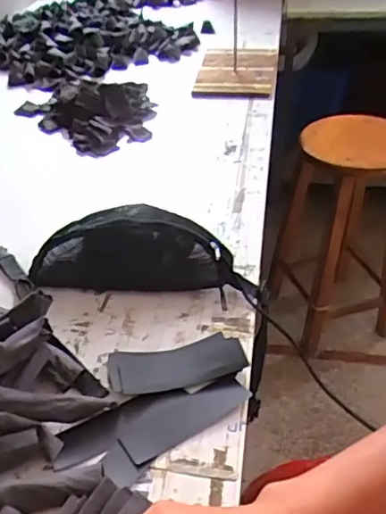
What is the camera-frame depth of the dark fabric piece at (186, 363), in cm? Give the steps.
Opposite edges: (108, 380), (246, 354)
Physical size across the line of sight ≈ 16.7 cm
Apparent size = √((246 − 108)² + (380 − 354)²) = 140 px
Focal length ≈ 550 px
Depth = focal length × physical size ÷ apparent size = 550 × 16.7 ÷ 140 = 65.6 cm
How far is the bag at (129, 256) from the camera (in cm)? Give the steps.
Opposite edges: (29, 278), (258, 286)
Physical size across the line of sight ≈ 32.8 cm
Apparent size = √((258 − 29)² + (286 − 278)²) = 229 px
Depth = focal length × physical size ÷ apparent size = 550 × 32.8 ÷ 229 = 78.8 cm
